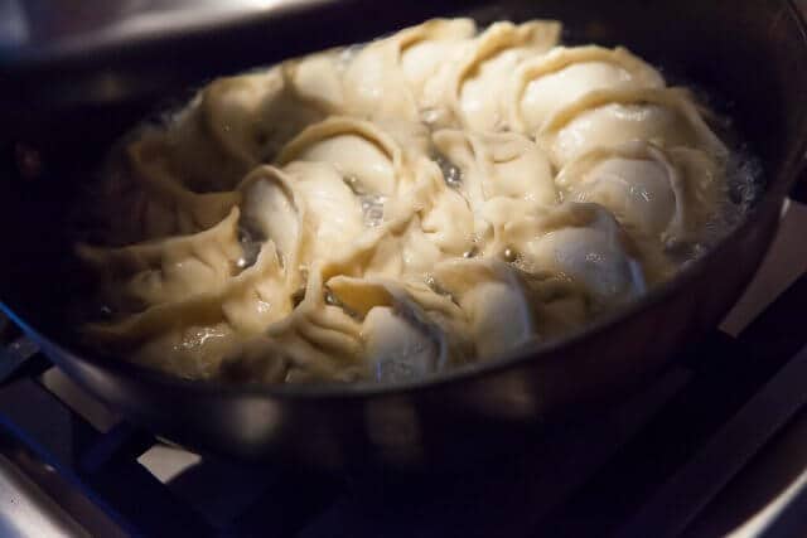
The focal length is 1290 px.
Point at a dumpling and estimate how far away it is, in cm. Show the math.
Position in the image: (201, 321)
Edge pixels: (102, 349), (286, 289)
Apparent size = sqrt((286 - 102)**2 + (349 - 289)**2) = 194 px
Physical size ~ 7.5 cm
Depth = focal length * physical size / apparent size = 1290 * 7.5 / 194 = 49.9 cm
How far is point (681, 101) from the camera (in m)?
0.550
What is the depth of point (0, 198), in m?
0.522
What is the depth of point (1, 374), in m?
0.486
